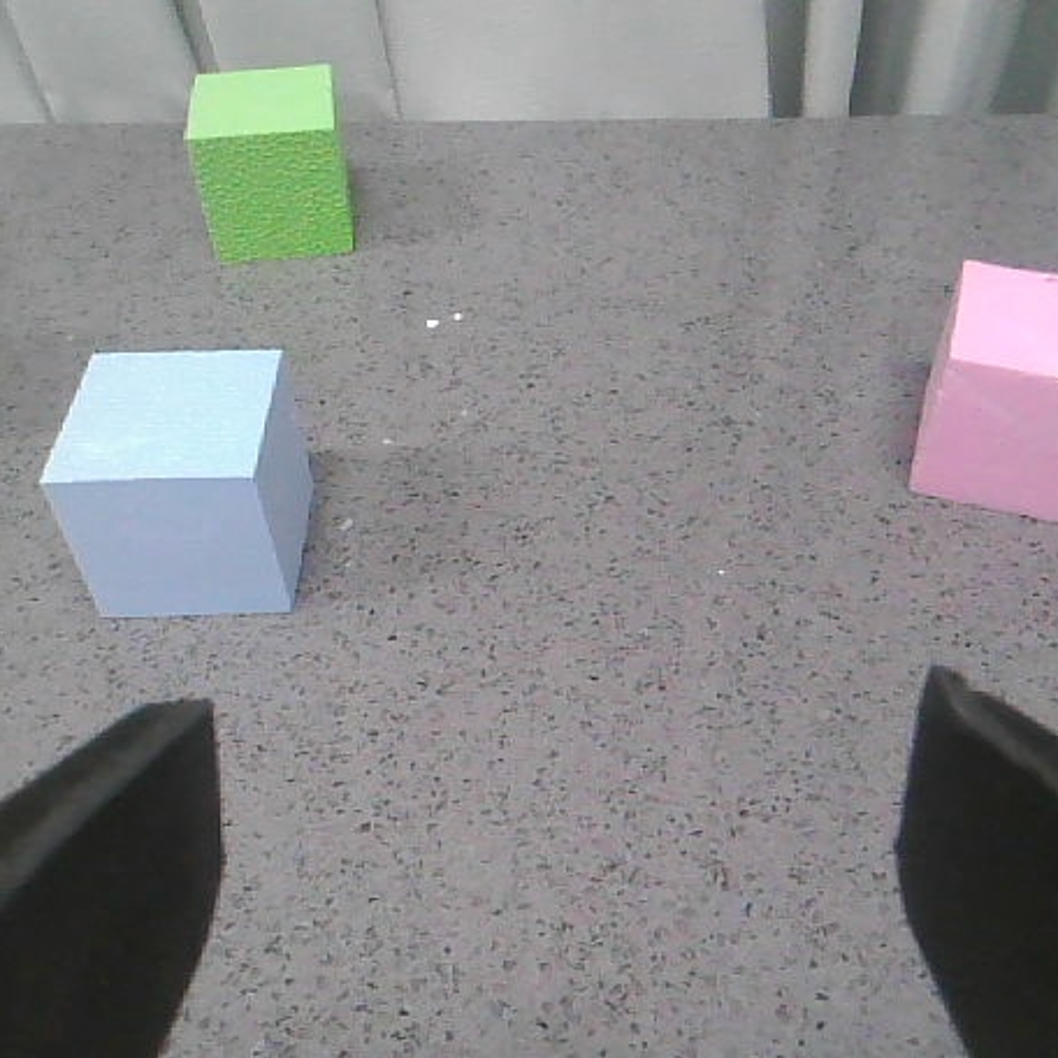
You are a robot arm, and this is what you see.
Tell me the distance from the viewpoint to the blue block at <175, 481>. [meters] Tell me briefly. The blue block at <175, 481> has a depth from the camera of 0.325 m.
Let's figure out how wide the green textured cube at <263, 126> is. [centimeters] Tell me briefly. The physical width of the green textured cube at <263, 126> comes out to 6.2 cm.
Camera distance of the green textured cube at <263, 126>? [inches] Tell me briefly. From the lens, the green textured cube at <263, 126> is about 18.8 in away.
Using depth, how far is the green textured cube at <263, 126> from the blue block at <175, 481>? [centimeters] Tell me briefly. The green textured cube at <263, 126> and the blue block at <175, 481> are 21.6 cm apart.
